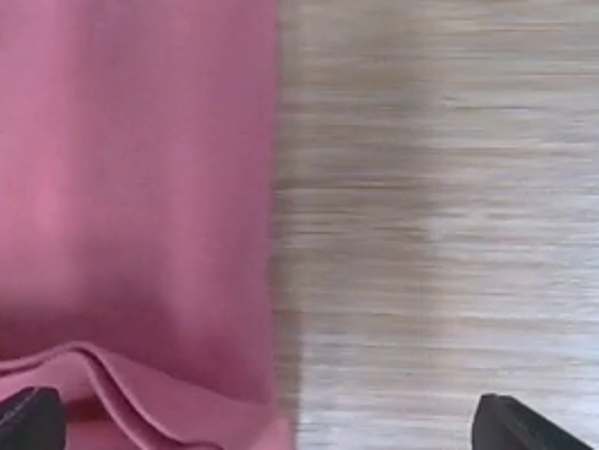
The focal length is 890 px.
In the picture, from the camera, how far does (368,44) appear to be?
0.645 ft

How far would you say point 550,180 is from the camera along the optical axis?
198 mm

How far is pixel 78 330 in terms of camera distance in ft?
0.687

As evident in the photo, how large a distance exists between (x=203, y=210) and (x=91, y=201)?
2.6 cm

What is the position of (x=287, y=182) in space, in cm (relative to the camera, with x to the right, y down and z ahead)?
(-0.3, -0.9, 20.3)

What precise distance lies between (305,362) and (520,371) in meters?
0.050

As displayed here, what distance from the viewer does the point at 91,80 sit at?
203 millimetres

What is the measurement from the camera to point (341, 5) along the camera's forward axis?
19.6cm

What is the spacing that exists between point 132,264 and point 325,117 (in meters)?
0.056

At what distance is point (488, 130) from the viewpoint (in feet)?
0.647

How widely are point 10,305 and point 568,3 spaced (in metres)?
0.143

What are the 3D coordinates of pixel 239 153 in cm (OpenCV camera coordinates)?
(-1.4, -1.6, 20.2)

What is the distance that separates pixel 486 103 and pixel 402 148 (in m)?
0.020

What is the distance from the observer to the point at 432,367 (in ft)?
0.678

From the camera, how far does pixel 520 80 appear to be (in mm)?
195

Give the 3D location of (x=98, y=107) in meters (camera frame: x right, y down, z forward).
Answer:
(-0.046, -0.026, 0.204)

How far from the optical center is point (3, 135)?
207 mm

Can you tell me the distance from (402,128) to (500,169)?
2.3 centimetres
